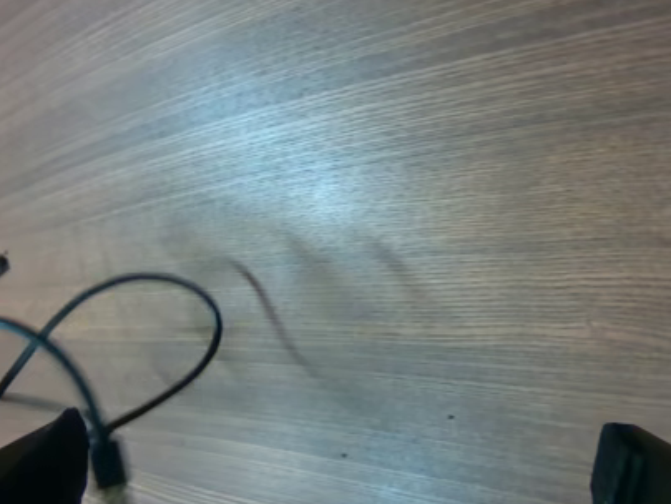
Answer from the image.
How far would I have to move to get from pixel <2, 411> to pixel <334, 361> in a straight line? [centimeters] I'd say 45.9 cm.
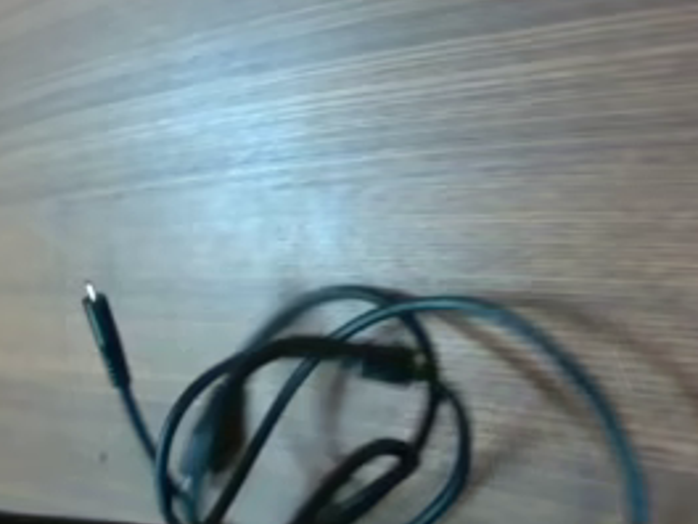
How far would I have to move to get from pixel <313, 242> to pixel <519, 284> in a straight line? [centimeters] I'd say 8.9 cm.
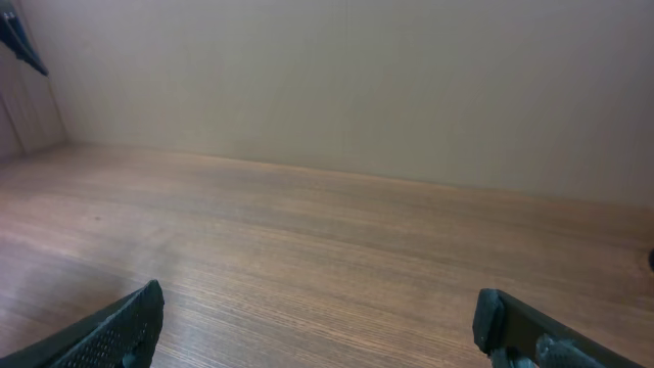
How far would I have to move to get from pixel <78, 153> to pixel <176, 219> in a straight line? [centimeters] I'd say 50.7 cm.
